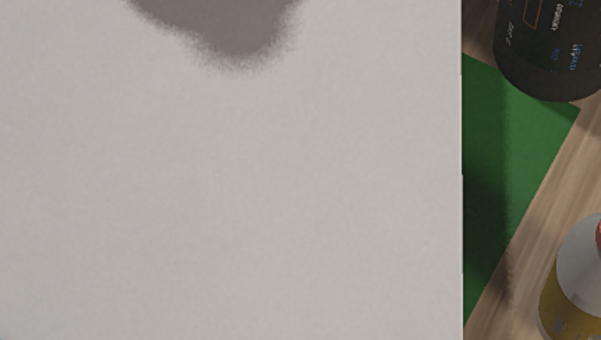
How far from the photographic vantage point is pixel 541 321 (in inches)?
24.55

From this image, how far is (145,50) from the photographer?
1.487ft

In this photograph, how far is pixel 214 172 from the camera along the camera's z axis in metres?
0.427

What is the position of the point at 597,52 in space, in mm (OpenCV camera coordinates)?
(185, -74, 645)

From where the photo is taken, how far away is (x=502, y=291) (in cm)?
65.1

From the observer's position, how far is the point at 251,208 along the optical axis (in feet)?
1.377

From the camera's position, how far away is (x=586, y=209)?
0.669 m

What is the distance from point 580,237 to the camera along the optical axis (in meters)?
0.535

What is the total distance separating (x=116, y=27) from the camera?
0.459 meters

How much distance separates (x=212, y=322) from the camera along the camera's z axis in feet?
1.318

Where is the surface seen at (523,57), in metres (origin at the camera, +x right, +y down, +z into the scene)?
(0.143, -0.072, 0.671)
